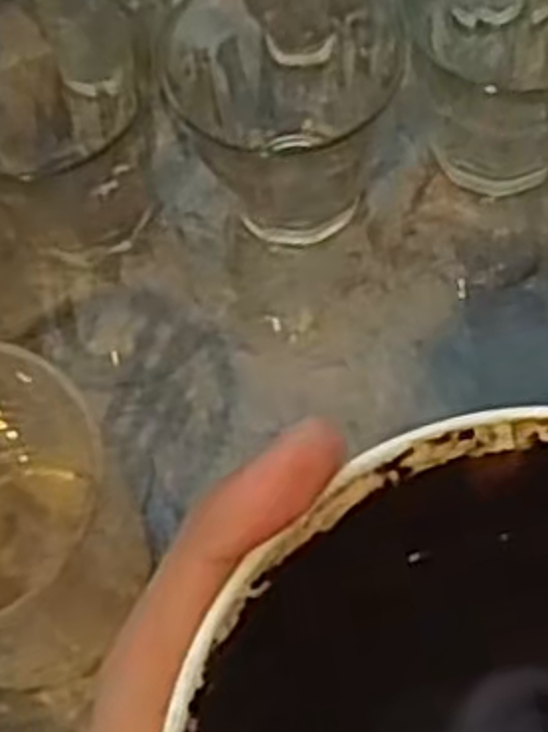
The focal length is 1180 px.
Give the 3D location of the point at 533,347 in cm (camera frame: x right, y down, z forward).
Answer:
(9.2, -0.7, 41.6)

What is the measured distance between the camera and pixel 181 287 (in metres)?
0.437

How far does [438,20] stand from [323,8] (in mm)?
47

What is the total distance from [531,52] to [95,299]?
19.2 cm

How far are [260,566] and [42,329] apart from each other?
0.275 meters

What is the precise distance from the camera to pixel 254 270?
0.439 metres

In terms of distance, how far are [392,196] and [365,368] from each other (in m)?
0.072

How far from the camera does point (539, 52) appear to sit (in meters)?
0.448

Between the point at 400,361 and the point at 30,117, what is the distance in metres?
0.169

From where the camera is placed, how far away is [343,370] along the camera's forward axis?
418 millimetres

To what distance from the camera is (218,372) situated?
422 mm

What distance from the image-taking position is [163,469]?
413mm

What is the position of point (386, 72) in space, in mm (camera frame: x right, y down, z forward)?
(43, -112, 443)

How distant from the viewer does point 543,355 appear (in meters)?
0.414

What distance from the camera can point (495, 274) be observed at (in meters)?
0.428

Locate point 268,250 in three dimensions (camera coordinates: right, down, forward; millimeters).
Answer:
(-2, -44, 443)

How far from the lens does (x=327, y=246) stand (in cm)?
44.1
